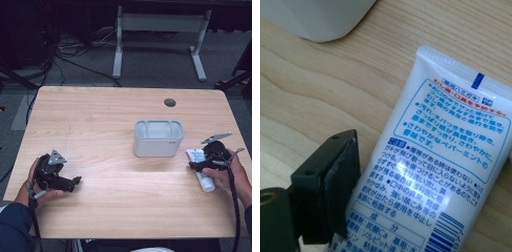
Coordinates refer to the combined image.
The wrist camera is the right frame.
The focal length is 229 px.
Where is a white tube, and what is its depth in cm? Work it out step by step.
Pixel: (444, 163)
Opposite edges: (375, 147), (486, 198)
Span in pixels = sqrt((486 - 375)^2 + (198 - 147)^2) = 122 px
Real span: about 4.8 cm
Distance from the camera = focal length * real span / span in pixels = 229 * 4.8 / 122 = 9.0 cm
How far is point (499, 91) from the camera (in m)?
0.100
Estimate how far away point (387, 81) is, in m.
0.117
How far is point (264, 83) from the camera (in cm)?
11.6
